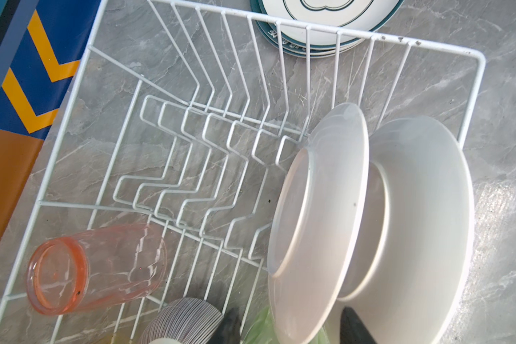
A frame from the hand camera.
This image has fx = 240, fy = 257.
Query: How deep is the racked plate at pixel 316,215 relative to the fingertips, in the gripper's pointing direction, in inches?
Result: 2.4in
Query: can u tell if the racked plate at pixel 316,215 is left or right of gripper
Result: right
